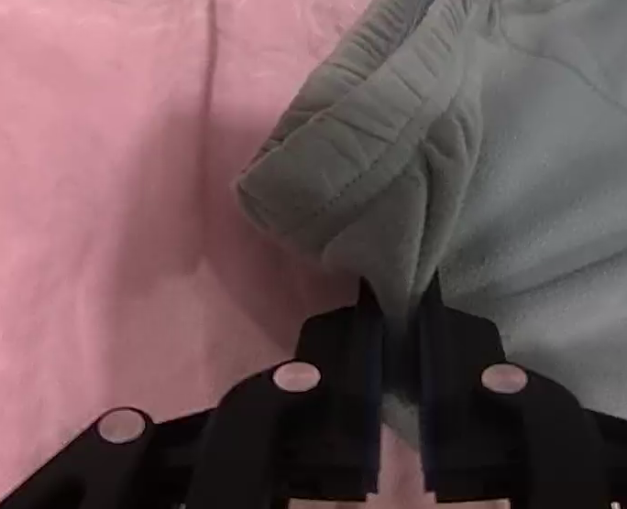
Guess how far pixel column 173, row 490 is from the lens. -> 79mm
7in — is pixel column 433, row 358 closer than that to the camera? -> Yes
